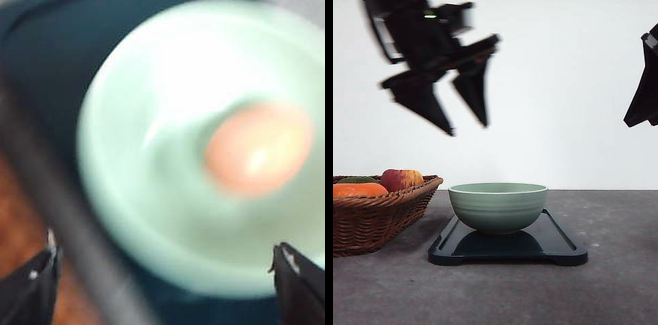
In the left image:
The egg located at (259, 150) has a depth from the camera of 263 millimetres.
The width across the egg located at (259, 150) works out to 61 millimetres.
